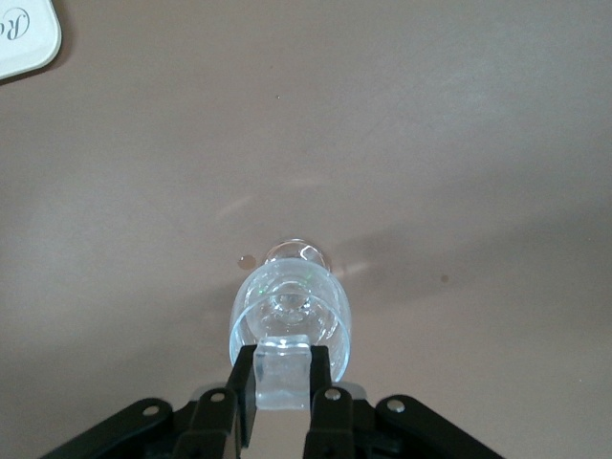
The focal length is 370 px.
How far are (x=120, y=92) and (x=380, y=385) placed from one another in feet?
1.351

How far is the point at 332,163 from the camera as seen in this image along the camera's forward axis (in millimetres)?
380

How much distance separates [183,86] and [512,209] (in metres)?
0.363

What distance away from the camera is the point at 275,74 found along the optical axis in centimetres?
37.2

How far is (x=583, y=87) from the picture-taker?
0.375m

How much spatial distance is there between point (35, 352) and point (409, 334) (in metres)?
0.404

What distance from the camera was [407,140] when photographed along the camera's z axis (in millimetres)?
379

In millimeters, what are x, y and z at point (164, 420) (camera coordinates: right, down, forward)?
(-41, 55, 106)

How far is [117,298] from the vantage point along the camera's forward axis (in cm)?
39.2

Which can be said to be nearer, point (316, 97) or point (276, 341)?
point (276, 341)

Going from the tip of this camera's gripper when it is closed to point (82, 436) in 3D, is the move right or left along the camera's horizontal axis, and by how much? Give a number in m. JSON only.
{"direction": "left", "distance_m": 0.050}

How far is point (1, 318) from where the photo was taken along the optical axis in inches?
15.45

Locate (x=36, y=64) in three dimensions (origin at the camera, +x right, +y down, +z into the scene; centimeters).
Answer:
(-26.7, -16.4, 36.0)

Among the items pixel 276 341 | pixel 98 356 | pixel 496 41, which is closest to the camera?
pixel 276 341

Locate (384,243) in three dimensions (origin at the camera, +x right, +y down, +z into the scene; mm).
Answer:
(80, 13, 388)

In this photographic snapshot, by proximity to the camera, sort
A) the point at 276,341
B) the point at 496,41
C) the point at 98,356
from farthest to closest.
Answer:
the point at 98,356 → the point at 496,41 → the point at 276,341

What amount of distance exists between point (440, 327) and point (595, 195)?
0.699ft

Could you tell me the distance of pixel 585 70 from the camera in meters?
0.373

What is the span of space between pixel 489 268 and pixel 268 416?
288mm

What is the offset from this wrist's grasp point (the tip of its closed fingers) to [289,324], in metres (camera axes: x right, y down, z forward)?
(0.001, -0.013, 0.020)

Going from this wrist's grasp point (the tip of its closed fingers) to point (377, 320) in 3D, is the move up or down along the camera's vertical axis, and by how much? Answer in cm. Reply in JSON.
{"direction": "down", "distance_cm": 3.6}

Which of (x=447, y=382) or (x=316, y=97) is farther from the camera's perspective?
(x=447, y=382)

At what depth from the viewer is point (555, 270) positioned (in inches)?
15.42

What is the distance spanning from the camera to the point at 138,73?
0.371m

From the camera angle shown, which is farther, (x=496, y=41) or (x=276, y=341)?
(x=496, y=41)

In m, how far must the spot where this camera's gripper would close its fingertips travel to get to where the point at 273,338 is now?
0.018

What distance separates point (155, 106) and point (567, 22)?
42.4 cm
